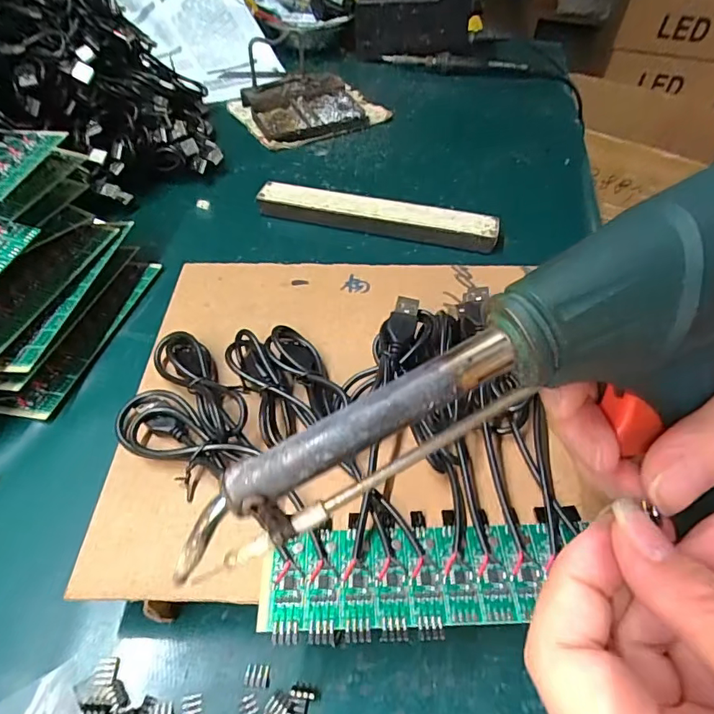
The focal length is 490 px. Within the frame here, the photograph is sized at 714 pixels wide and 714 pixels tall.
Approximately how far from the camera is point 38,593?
22.4 cm

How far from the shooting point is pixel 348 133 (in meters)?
0.52

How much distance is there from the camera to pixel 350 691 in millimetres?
198

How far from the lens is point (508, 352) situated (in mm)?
127

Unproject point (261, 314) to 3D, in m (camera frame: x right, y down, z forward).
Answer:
(-0.057, -0.026, 0.293)

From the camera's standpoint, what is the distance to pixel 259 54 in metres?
0.62

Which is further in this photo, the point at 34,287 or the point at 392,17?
the point at 392,17

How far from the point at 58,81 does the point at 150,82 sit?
85 millimetres

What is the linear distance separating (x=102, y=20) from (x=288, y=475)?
48.2 centimetres

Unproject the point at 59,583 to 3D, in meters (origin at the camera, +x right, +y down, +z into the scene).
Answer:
(-0.139, 0.106, 0.227)

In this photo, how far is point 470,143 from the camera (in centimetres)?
52.1

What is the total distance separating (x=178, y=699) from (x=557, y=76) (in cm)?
74.7

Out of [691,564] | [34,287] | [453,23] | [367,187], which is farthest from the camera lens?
[453,23]

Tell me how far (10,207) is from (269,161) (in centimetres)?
25.0

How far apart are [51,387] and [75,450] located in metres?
0.05

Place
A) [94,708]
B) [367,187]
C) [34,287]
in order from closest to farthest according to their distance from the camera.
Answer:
[94,708], [34,287], [367,187]

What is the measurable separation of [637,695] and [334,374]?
0.620ft

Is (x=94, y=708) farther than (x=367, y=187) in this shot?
No

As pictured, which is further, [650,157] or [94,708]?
[650,157]

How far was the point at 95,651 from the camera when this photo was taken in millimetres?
206

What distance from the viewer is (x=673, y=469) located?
139mm

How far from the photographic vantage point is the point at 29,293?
0.30 m

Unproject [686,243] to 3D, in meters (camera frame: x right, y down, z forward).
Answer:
(0.081, -0.028, 0.120)
